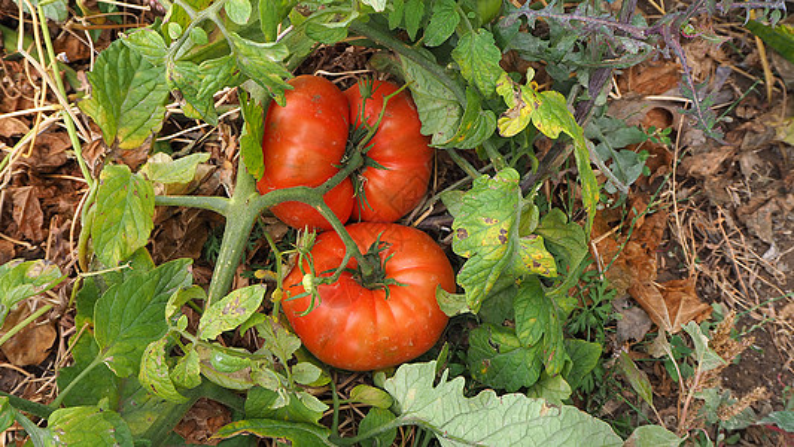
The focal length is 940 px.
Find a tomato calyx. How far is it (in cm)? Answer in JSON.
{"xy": [376, 268], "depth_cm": 53.9}
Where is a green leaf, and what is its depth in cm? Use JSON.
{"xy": [550, 125], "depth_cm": 46.3}
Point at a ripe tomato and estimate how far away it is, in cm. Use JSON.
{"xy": [371, 310], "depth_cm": 52.7}
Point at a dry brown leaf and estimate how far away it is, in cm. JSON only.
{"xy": [671, 303], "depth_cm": 60.5}
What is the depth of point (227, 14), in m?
0.409
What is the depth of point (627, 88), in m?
0.621
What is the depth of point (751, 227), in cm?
62.6
